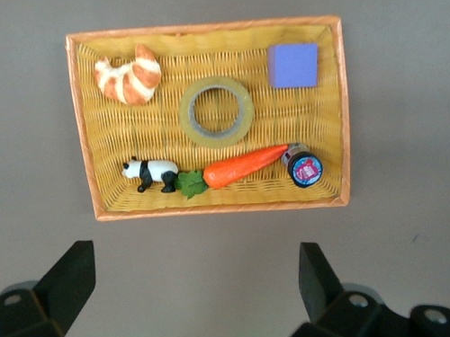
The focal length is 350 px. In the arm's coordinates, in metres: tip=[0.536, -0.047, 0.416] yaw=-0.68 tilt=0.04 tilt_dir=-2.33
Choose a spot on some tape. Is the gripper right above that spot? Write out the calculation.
Tape: pixel (209, 138)
Spot straight below the gripper: (213, 140)
Error right in the picture ≈ -0.006 m
Error up in the picture ≈ 0.003 m
Picture right, in the arm's axes = (cos(yaw), sin(yaw)) = (cos(-0.68), sin(-0.68)) = (0.778, -0.629)
Picture up, in the arm's axes = (-sin(yaw), cos(yaw)) = (0.629, 0.778)
Move = error right × picture right + error up × picture up = -0.006 × (0.778, -0.629) + 0.003 × (0.629, 0.778) = (-0.003, 0.006) m
Goal = tip + move = (0.536, -0.047) + (-0.003, 0.006) = (0.533, -0.041) m
Length of the move = √((-0.003)² + 0.006²) = 0.007 m
Lined up (within 0.02 m)? 0.007 < 0.02, so yes
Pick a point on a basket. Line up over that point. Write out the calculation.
Basket: pixel (117, 131)
Spot straight below the gripper: (213, 140)
Error right in the picture ≈ -0.159 m
Error up in the picture ≈ 0.010 m
Picture right, in the arm's axes = (cos(yaw), sin(yaw)) = (cos(-0.68), sin(-0.68)) = (0.778, -0.629)
Picture up, in the arm's axes = (-sin(yaw), cos(yaw)) = (0.629, 0.778)
Move = error right × picture right + error up × picture up = -0.159 × (0.778, -0.629) + 0.010 × (0.629, 0.778) = (-0.117, 0.108) m
Goal = tip + move = (0.536, -0.047) + (-0.117, 0.108) = (0.419, 0.061) m
Length of the move = √((-0.117)² + 0.108²) = 0.159 m
Already lined up (within 0.02 m)? 0.159 ≥ 0.02, so no
